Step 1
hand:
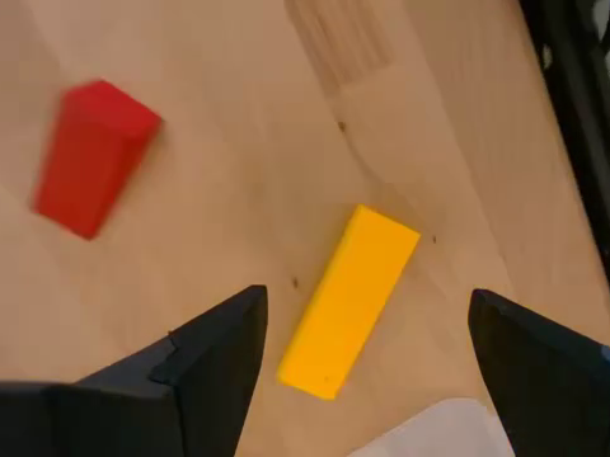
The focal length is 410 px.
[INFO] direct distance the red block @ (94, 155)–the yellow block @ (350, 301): 12.7cm
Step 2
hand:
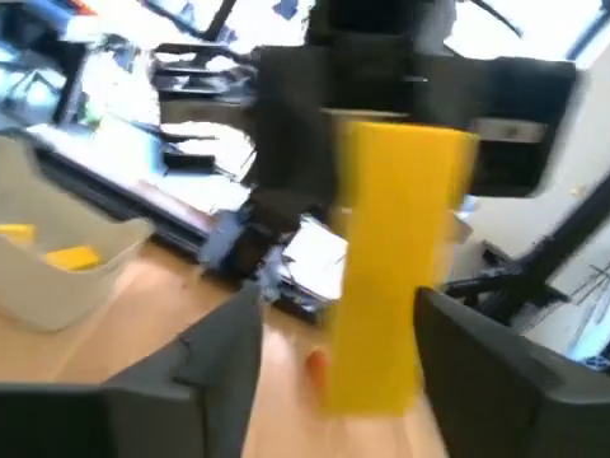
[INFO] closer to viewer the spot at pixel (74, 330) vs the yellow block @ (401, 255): The yellow block @ (401, 255)
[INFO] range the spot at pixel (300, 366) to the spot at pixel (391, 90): 43.1cm
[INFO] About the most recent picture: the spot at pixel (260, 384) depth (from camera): 47.3cm
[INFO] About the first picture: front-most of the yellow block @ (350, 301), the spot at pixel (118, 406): The spot at pixel (118, 406)
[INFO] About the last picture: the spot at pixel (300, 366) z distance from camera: 54.2cm
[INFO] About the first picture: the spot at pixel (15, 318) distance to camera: 20.2cm
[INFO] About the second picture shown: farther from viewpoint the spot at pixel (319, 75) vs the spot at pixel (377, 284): The spot at pixel (319, 75)
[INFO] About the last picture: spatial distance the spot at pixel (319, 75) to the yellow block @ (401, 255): 8.8cm
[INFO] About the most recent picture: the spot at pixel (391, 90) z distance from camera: 19.0cm
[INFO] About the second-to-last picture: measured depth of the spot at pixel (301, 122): 19.0cm
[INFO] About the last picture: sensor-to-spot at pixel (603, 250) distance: 337.8cm
